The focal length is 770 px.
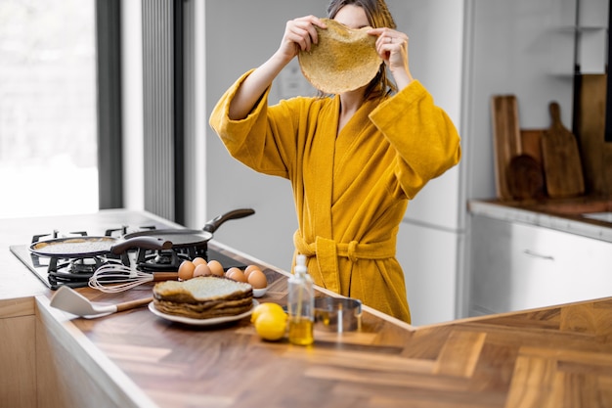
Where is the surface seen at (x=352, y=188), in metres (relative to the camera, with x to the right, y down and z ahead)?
(0.12, -0.04, 2.03)

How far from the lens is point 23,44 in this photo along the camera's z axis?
11.4 ft

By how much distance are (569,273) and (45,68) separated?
2.46 m

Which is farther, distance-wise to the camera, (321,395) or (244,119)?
(244,119)

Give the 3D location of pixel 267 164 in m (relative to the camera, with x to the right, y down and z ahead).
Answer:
(-0.11, -0.11, 2.15)

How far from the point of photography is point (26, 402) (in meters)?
1.86

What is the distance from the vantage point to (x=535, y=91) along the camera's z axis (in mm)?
3531

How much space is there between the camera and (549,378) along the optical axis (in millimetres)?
1276

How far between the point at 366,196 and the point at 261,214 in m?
1.61

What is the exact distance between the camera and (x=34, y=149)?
3.57 m

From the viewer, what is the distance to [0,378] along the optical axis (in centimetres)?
182

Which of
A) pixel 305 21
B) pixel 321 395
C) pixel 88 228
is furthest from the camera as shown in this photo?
pixel 88 228

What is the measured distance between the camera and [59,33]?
3566 mm

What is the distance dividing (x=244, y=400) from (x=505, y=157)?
2.57 metres

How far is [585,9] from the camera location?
3486mm

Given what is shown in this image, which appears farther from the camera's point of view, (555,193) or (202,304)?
(555,193)

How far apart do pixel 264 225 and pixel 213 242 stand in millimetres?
1070

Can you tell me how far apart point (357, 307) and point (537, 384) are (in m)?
0.42

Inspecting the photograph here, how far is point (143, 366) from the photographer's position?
1.32 meters

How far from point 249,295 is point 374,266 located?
53 centimetres

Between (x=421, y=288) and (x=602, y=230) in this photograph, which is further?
(x=421, y=288)

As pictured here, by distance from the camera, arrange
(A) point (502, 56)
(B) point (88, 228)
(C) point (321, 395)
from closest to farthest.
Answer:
(C) point (321, 395), (B) point (88, 228), (A) point (502, 56)

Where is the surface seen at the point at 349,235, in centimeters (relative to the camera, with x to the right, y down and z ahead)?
(11, 8, 203)
